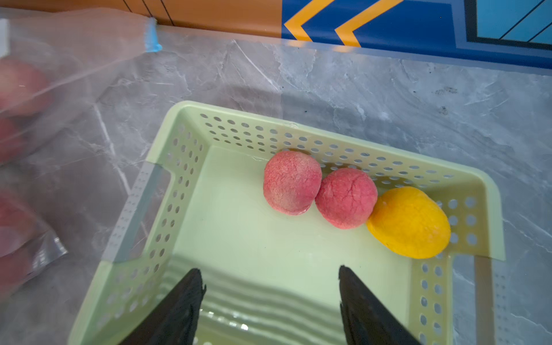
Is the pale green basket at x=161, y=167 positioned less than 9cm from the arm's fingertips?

No.

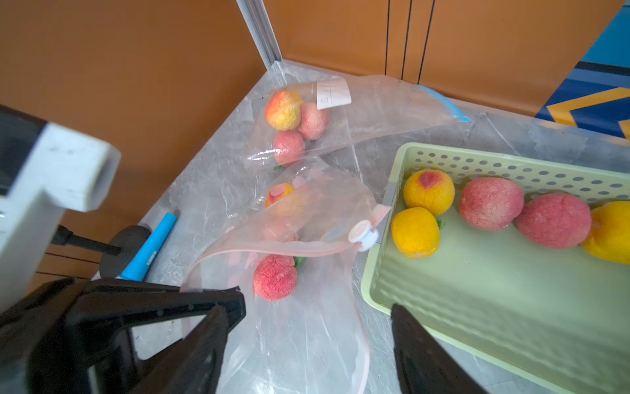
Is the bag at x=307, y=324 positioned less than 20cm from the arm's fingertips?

No.

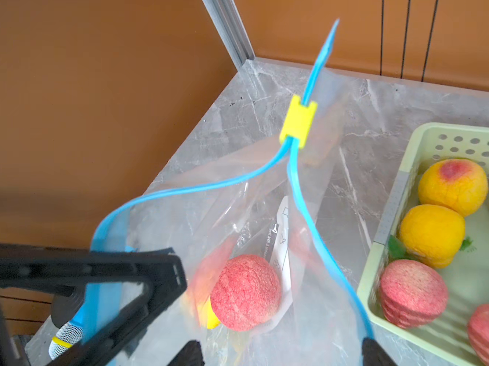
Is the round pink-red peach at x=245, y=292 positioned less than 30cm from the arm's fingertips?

Yes.

